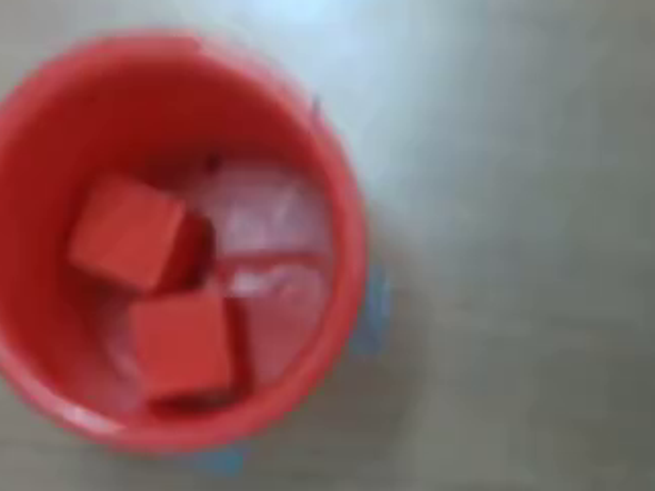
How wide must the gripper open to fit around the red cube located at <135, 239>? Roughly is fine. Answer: 33 mm
